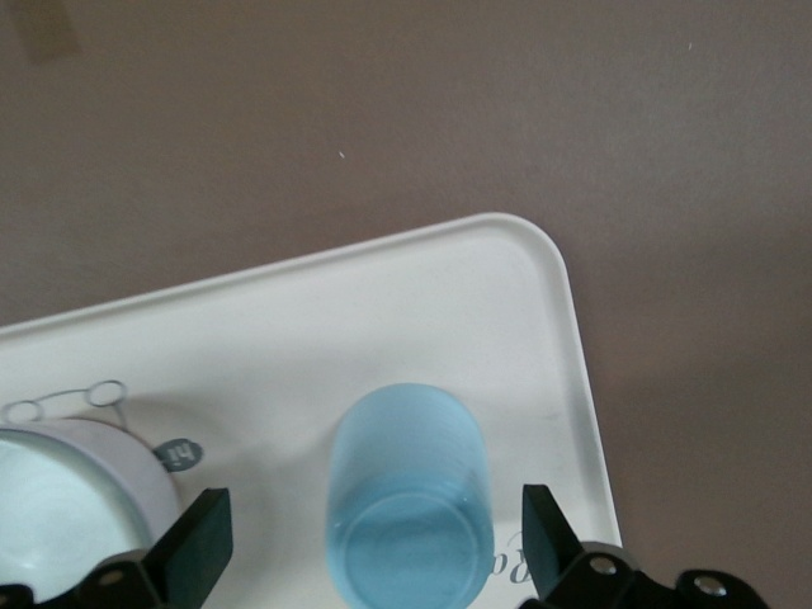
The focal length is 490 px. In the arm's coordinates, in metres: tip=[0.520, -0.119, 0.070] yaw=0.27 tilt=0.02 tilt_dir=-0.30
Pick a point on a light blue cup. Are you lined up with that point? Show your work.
Light blue cup: pixel (410, 525)
Going straight down, the gripper lands at: (379, 495)
Offset right in the image ≈ 0.010 m
Offset up in the image ≈ -0.001 m
Image right, in the arm's axes = (cos(yaw), sin(yaw)) = (cos(0.27), sin(0.27)) = (0.964, 0.267)
Image up, in the arm's axes = (-sin(yaw), cos(yaw)) = (-0.267, 0.964)
Move = offset right × image right + offset up × image up = 0.010 × (0.964, 0.267) + (-0.001) × (-0.267, 0.964) = (0.010, 0.002) m
Goal = tip + move = (0.520, -0.119) + (0.010, 0.002) = (0.530, -0.117) m
Length of the move = √(0.010² + 0.002²) = 0.010 m
Lined up (within 0.02 m)? 0.010 < 0.02, so yes
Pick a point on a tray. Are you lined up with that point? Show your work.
Tray: pixel (237, 368)
Going straight down, the gripper lands at: (379, 495)
Offset right in the image ≈ -0.071 m
Offset up in the image ≈ 0.029 m
Image right, in the arm's axes = (cos(yaw), sin(yaw)) = (cos(0.27), sin(0.27)) = (0.964, 0.267)
Image up, in the arm's axes = (-sin(yaw), cos(yaw)) = (-0.267, 0.964)
Move = offset right × image right + offset up × image up = -0.071 × (0.964, 0.267) + 0.029 × (-0.267, 0.964) = (-0.076, 0.009) m
Goal = tip + move = (0.520, -0.119) + (-0.076, 0.009) = (0.444, -0.110) m
Length of the move = √((-0.076)² + 0.009²) = 0.077 m
Lined up (within 0.02 m)? 0.077 ≥ 0.02, so no
